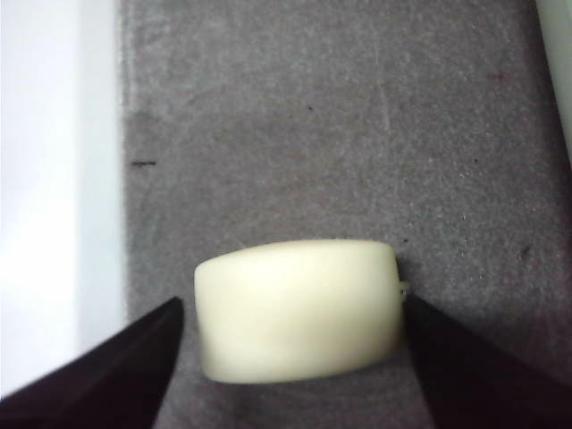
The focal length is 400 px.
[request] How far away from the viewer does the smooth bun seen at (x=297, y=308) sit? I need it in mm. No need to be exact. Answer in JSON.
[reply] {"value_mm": 102}
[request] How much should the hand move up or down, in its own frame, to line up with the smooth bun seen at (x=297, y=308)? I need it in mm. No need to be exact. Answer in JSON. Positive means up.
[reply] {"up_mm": 13}
